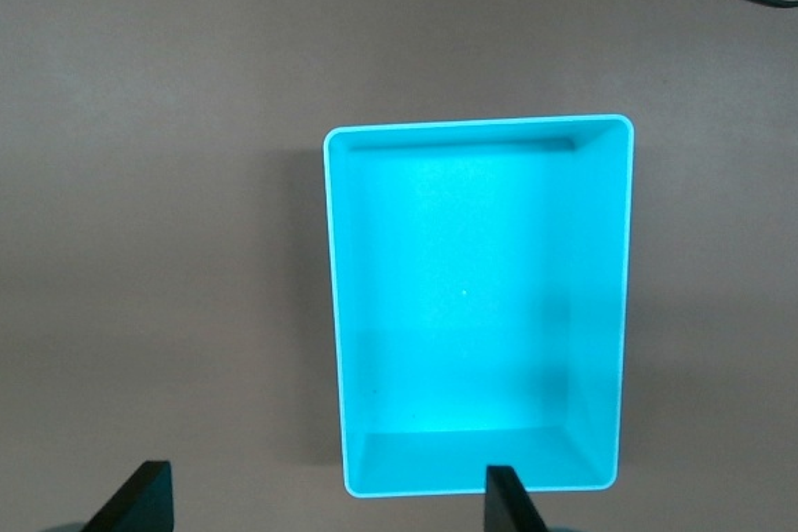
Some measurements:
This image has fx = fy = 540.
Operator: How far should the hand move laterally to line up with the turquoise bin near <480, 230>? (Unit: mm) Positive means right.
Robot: 125
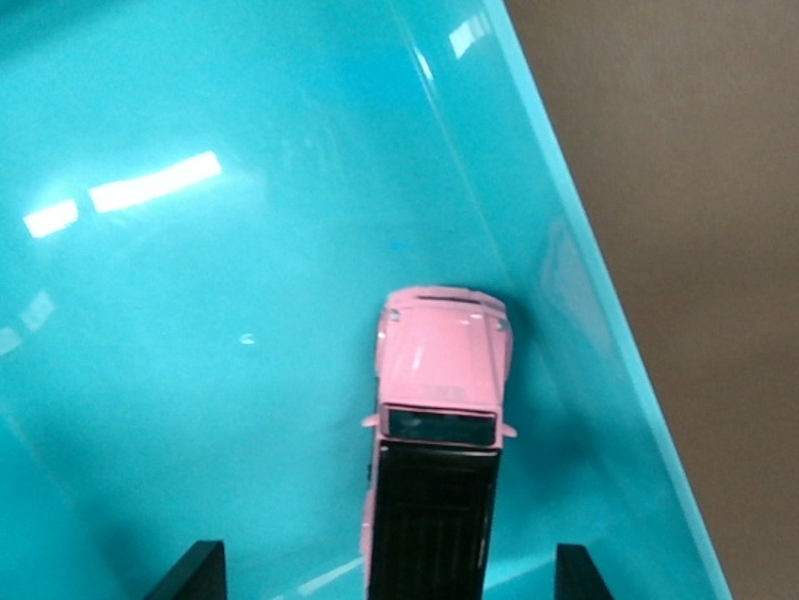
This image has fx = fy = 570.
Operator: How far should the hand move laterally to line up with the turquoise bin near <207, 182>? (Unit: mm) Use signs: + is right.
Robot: -78
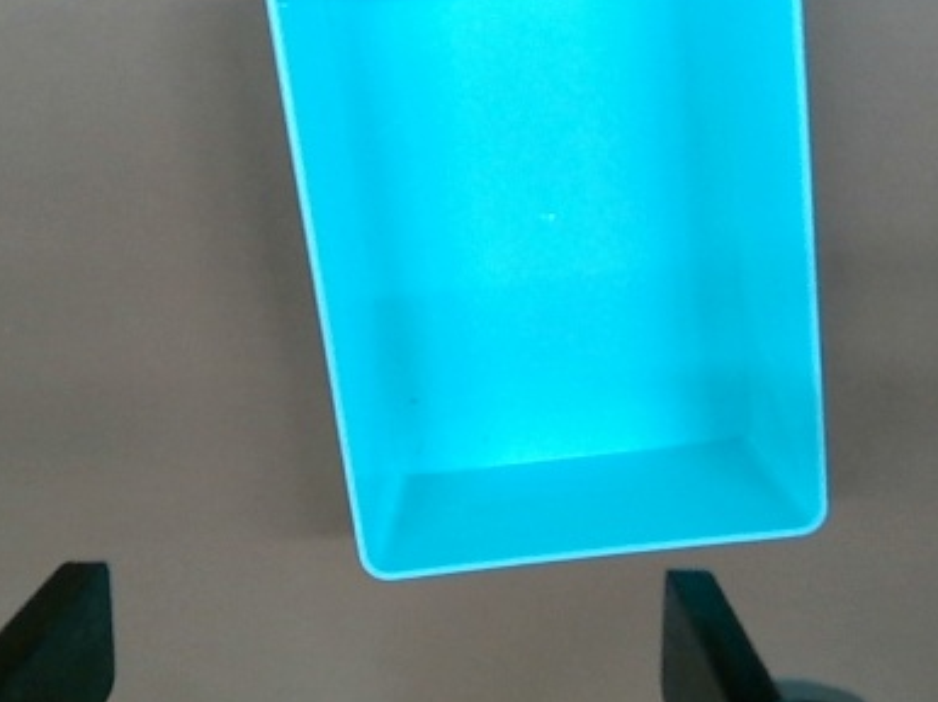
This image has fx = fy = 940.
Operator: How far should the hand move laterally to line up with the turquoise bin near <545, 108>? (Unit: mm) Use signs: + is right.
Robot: 65
